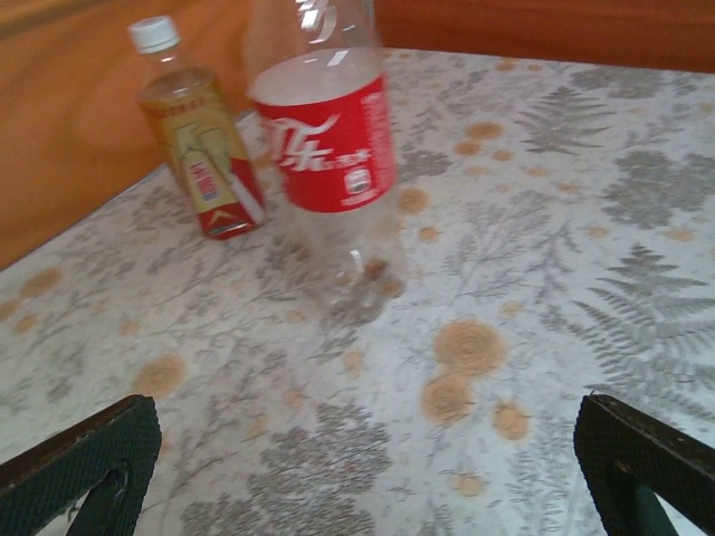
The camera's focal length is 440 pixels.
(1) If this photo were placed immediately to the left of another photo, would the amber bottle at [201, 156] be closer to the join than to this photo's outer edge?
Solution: no
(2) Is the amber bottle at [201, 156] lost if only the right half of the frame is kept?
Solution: yes
